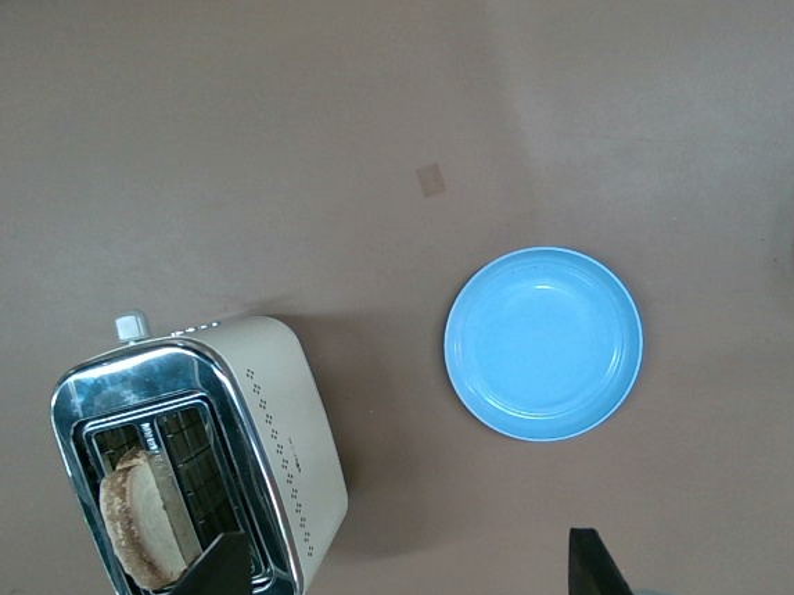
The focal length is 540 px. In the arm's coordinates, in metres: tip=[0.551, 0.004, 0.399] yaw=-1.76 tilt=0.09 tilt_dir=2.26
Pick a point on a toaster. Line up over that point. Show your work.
Toaster: pixel (219, 398)
Where the gripper would land: (459, 338)
Gap right in the image: about -0.173 m
Gap up in the image: about -0.016 m
Image right, in the arm's axes = (cos(yaw), sin(yaw)) = (cos(-1.76), sin(-1.76)) = (-0.188, -0.982)
Image up, in the arm's axes = (-sin(yaw), cos(yaw)) = (0.982, -0.188)
Move = gap right * image right + gap up * image up = -0.173 * (-0.188, -0.982) + (-0.016) * (0.982, -0.188) = (0.017, 0.173) m
Target = tip + move = (0.551, 0.004) + (0.017, 0.173) = (0.568, 0.177) m
Length of the move = sqrt(0.017^2 + 0.173^2) = 0.174 m
Lined up already (within 0.02 m)? 0.174 >= 0.02, so no
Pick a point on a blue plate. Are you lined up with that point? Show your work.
Blue plate: pixel (543, 339)
Where the gripper would land: (459, 338)
Gap right in the image: about 0.087 m
Gap up in the image: about -0.003 m
Image right, in the arm's axes = (cos(yaw), sin(yaw)) = (cos(-1.76), sin(-1.76)) = (-0.188, -0.982)
Image up, in the arm's axes = (-sin(yaw), cos(yaw)) = (0.982, -0.188)
Move = gap right * image right + gap up * image up = 0.087 * (-0.188, -0.982) + (-0.003) * (0.982, -0.188) = (-0.019, -0.085) m
Target = tip + move = (0.551, 0.004) + (-0.019, -0.085) = (0.532, -0.081) m
Length of the move = sqrt((-0.019)^2 + (-0.085)^2) = 0.087 m
Lined up (within 0.02 m)? 0.087 >= 0.02, so no
